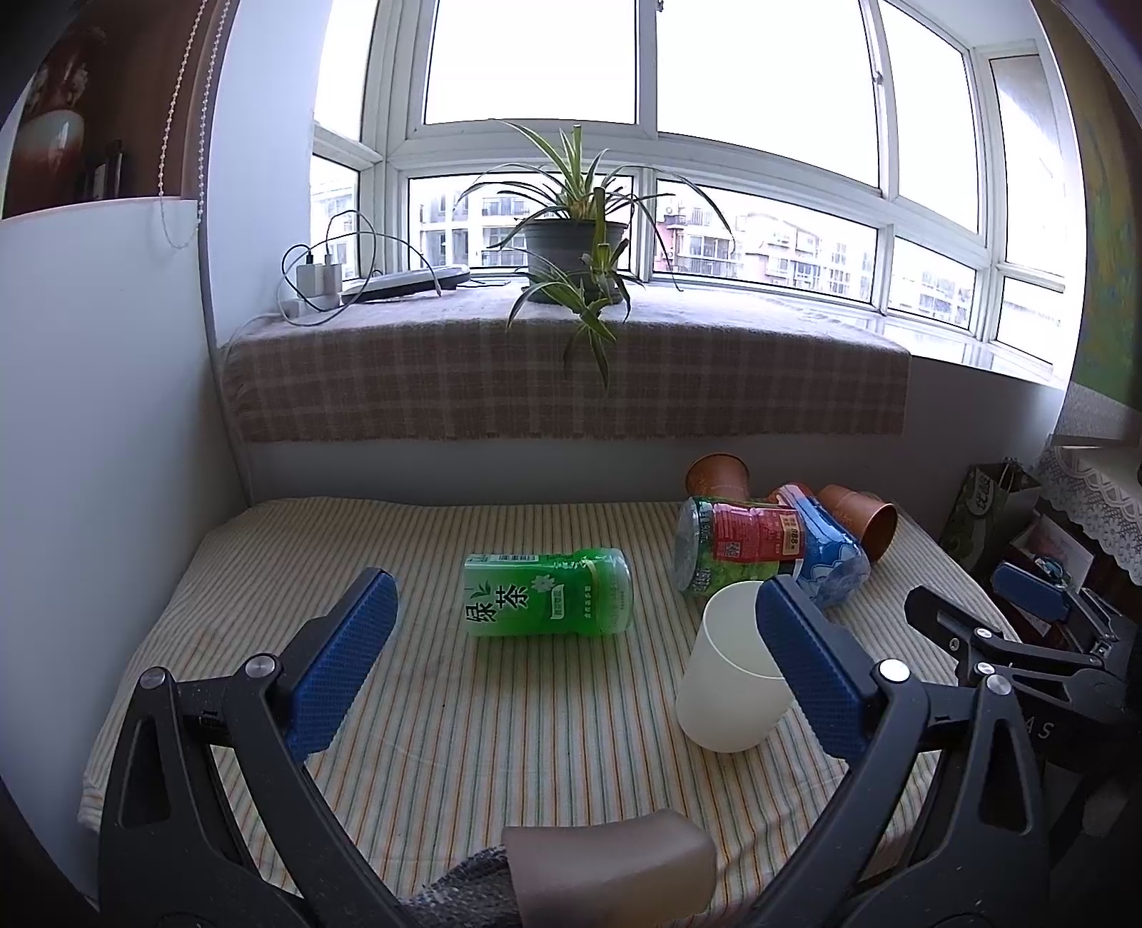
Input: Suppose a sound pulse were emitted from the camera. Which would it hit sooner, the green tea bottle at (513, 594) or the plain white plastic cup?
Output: The plain white plastic cup.
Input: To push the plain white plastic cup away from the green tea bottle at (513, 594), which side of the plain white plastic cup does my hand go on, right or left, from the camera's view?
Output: Left.
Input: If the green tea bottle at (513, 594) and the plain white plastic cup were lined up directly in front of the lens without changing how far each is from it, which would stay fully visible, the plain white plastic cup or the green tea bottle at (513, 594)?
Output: The plain white plastic cup.
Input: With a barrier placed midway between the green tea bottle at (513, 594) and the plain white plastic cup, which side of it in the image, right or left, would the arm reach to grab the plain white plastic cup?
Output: Right.
